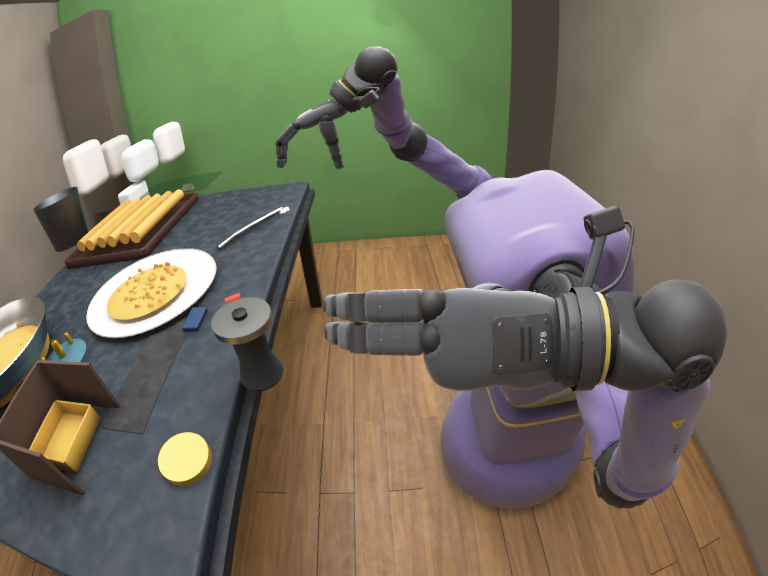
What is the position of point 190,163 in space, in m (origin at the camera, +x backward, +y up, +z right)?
(-2.367, 0.912, -1.417)

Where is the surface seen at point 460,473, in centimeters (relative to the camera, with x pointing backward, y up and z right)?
(-116.8, -64.7, 26.7)

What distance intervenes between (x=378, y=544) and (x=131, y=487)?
0.88 metres

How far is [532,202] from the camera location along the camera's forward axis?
0.76 meters

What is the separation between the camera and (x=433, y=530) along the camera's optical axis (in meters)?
1.10

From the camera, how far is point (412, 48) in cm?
202.9

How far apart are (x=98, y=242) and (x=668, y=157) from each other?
2.62 m

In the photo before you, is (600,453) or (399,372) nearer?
(600,453)

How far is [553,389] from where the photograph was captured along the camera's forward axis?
0.81 meters

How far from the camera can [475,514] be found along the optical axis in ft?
3.74

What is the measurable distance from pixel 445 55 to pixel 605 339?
2.44 metres

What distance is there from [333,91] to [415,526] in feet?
4.30

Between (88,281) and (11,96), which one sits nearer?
(88,281)

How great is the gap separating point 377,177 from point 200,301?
1821 millimetres

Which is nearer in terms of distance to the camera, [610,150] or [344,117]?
[610,150]

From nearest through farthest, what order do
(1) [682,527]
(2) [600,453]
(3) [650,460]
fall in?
(3) [650,460], (2) [600,453], (1) [682,527]

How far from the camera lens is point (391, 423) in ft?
4.92

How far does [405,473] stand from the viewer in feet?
4.28

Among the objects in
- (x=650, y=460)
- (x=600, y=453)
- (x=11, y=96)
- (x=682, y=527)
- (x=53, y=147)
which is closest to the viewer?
(x=650, y=460)

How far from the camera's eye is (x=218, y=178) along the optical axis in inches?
96.78

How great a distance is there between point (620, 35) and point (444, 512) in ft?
8.09

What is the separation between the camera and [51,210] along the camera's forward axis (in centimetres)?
127.4

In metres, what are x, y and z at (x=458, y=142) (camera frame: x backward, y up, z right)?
(-2.417, 1.012, 0.518)
